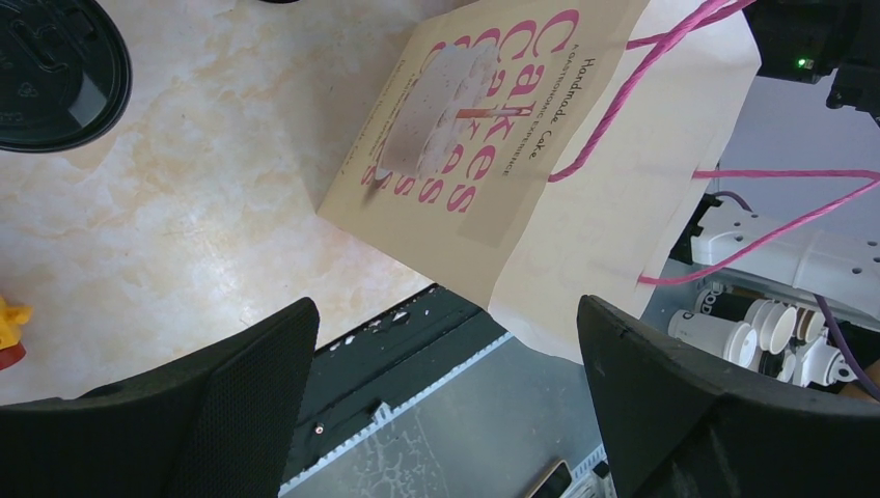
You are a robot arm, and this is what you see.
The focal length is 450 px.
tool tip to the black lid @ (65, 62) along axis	12 cm
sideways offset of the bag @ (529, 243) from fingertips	right by 4 cm
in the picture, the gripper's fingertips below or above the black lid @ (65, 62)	below
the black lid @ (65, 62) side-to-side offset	left by 18 cm
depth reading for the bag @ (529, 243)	21 cm
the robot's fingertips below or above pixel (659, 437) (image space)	above
